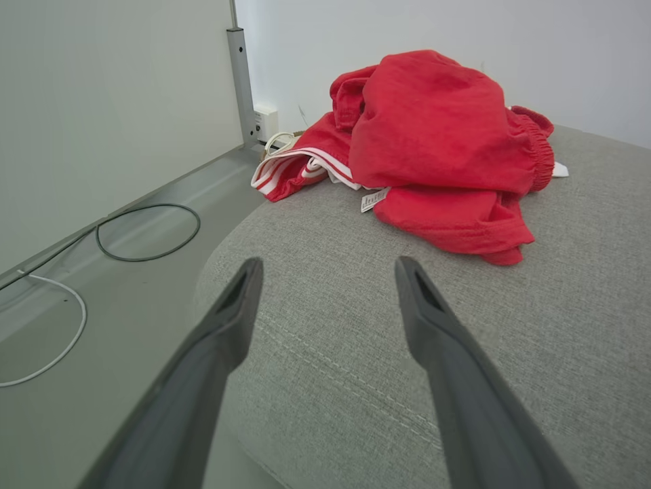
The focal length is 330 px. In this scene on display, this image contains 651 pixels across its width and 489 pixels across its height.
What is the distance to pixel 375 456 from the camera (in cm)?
17.0

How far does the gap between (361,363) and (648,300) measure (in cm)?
17.9

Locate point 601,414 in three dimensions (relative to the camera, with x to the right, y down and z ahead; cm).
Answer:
(13.6, 8.4, 15.9)

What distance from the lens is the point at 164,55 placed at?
0.638 metres

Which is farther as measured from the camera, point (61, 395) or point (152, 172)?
point (152, 172)

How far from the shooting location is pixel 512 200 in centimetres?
25.7

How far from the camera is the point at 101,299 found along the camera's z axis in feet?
1.762

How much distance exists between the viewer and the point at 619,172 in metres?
0.294

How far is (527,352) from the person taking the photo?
0.184 metres

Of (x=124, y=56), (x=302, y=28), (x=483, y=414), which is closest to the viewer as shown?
(x=483, y=414)

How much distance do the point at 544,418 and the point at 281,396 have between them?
13.9cm

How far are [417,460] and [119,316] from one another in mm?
505

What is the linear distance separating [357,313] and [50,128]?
0.591 meters

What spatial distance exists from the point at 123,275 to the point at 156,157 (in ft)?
0.852

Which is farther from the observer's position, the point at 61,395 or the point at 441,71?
the point at 61,395

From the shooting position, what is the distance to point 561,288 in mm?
208

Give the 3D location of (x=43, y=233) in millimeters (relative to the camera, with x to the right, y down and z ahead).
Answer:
(-479, -19, 536)

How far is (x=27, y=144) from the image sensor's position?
481mm

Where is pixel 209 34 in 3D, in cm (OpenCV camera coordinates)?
(-26.4, -47.3, 71.7)

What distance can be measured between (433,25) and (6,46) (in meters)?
0.681

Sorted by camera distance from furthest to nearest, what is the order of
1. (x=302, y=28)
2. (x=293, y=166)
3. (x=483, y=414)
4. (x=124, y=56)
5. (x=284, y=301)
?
1. (x=302, y=28)
2. (x=124, y=56)
3. (x=293, y=166)
4. (x=284, y=301)
5. (x=483, y=414)

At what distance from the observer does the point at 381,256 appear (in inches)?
9.72
